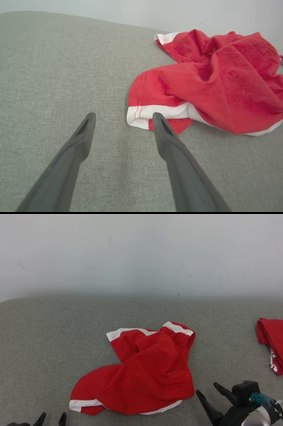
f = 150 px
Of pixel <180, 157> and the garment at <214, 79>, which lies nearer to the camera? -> pixel <180, 157>
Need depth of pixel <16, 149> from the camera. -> ~11.6 cm
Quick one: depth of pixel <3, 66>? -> ~16.3 cm
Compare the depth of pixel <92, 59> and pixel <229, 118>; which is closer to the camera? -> pixel <229, 118>
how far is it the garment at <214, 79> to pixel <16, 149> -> ~20.9 cm
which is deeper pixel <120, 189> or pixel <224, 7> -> pixel <224, 7>
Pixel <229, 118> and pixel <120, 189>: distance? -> ~13.7 cm
